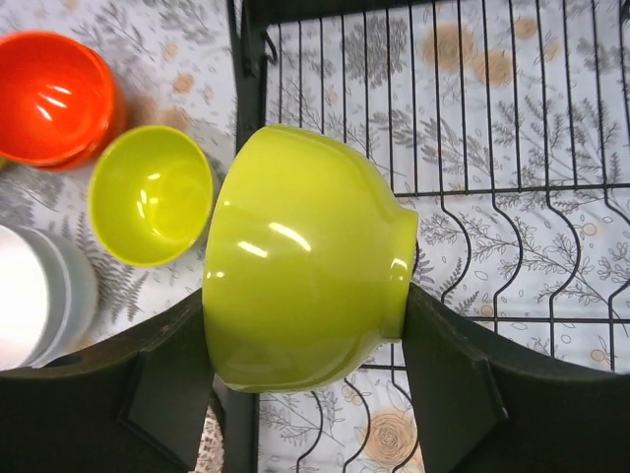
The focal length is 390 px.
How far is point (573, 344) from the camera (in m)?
0.274
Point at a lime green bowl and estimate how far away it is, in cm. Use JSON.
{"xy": [152, 184], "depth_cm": 34.6}
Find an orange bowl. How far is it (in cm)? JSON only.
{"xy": [55, 88], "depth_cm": 33.6}
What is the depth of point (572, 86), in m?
0.287
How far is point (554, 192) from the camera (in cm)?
28.4
